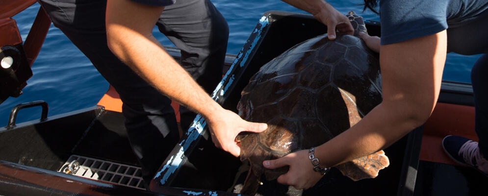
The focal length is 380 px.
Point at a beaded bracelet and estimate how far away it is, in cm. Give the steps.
Pixel: (316, 162)
Edges: (309, 150), (323, 174)
Size in pixels = sqrt((323 - 309)^2 + (174 - 150)^2) = 28 px
Real size ≈ 5.8 cm
Distance from the camera = focal length * real size / size in pixels = 380 * 5.8 / 28 = 78.7 cm
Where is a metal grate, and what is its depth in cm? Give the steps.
Pixel: (107, 171)
Edges: (64, 162), (142, 180)
Size in pixels = sqrt((142 - 64)^2 + (180 - 162)^2) = 80 px
Real size ≈ 25.8 cm
Distance from the camera = focal length * real size / size in pixels = 380 * 25.8 / 80 = 122.5 cm
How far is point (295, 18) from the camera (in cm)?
124.3
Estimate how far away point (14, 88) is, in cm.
116.1
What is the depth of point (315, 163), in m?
0.757
